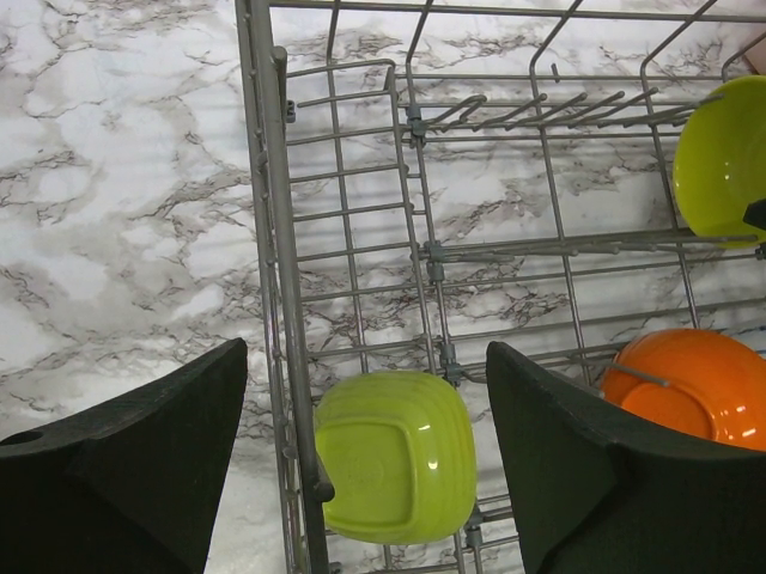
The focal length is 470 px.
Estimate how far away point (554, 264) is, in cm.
41.1
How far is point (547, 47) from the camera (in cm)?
45.3
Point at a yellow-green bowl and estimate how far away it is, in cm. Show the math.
Pixel: (719, 166)
Edges: (719, 87), (719, 236)
Size in the image = 236 - 87 = 149 px
Physical size ≈ 10.4 cm
Distance = focal length · physical size / size in the image = 470 · 10.4 / 149 = 32.8 cm
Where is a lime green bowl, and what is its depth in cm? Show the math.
Pixel: (395, 437)
Edges: (387, 372), (406, 544)
Size in the image = √((406 - 387)² + (544 - 372)²) = 173 px
Physical size ≈ 9.3 cm
Distance = focal length · physical size / size in the image = 470 · 9.3 / 173 = 25.3 cm
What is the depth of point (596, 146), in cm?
44.2
